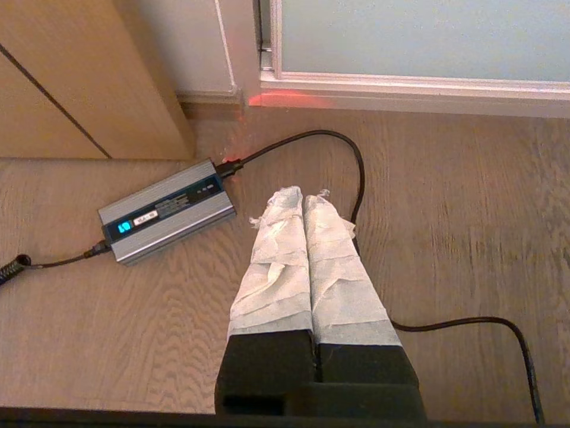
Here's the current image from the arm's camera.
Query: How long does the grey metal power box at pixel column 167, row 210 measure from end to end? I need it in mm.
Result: 228 mm
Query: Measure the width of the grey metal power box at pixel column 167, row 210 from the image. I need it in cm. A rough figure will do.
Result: 11 cm
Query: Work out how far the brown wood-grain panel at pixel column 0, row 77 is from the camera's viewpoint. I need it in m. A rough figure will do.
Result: 0.51 m
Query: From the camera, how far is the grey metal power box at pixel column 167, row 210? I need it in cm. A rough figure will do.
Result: 68 cm
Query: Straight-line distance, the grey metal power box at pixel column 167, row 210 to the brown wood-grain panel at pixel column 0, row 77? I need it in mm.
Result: 306 mm
